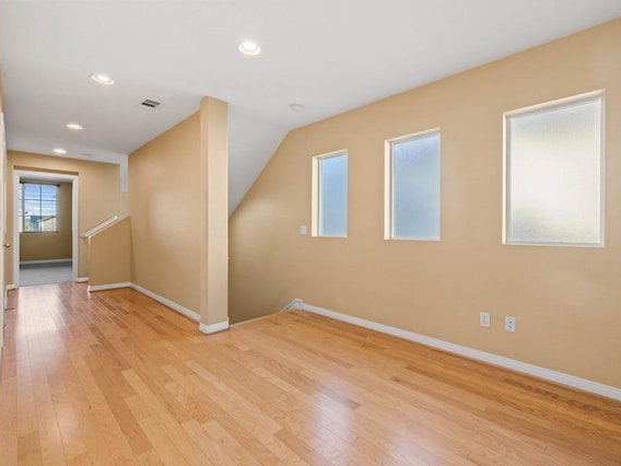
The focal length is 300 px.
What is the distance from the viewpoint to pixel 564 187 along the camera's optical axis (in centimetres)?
226

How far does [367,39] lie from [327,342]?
2.71 metres

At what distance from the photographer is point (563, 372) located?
7.16 feet

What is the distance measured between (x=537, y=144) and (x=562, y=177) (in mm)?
334

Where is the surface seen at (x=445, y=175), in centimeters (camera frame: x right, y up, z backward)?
(130, 55, -285)

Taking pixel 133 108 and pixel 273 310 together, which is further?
pixel 273 310

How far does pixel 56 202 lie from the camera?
9039 millimetres

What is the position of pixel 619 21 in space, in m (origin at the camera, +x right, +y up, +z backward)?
(2.12, 1.45, -1.99)

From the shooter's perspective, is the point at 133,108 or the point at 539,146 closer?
the point at 539,146

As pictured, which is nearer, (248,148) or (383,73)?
(383,73)

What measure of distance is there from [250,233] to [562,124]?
171 inches

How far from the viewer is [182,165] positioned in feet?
13.6

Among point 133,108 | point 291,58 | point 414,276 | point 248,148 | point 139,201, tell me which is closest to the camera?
point 291,58

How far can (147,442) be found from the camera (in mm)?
1662

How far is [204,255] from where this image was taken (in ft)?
11.2

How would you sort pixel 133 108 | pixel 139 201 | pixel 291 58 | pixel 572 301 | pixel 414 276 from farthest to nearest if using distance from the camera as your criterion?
pixel 139 201, pixel 133 108, pixel 414 276, pixel 291 58, pixel 572 301

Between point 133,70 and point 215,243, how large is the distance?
1.79 metres

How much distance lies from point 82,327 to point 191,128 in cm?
265

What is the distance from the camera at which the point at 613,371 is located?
200 centimetres

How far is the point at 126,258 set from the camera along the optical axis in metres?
5.76

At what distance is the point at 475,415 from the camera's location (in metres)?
1.85

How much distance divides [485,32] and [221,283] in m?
3.33

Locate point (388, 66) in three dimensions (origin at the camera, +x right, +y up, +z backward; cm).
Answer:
(70, 148, -265)
